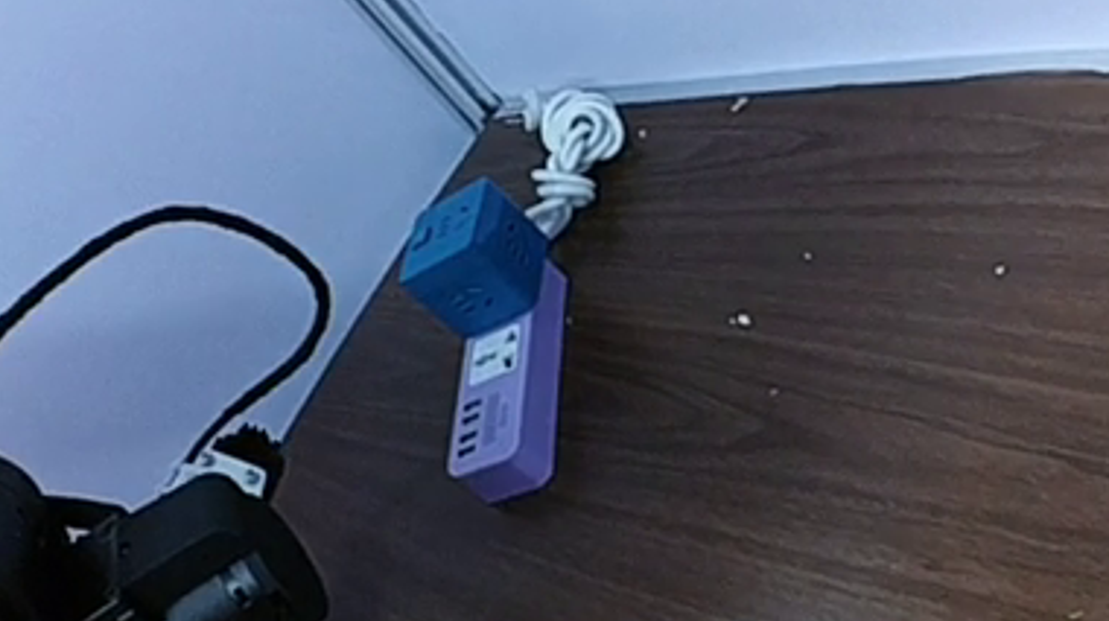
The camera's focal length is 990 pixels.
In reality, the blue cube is 8 cm wide.
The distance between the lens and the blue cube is 53 cm.
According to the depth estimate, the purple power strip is 51 cm from the camera.
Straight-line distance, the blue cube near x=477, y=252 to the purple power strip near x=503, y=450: 11 cm.
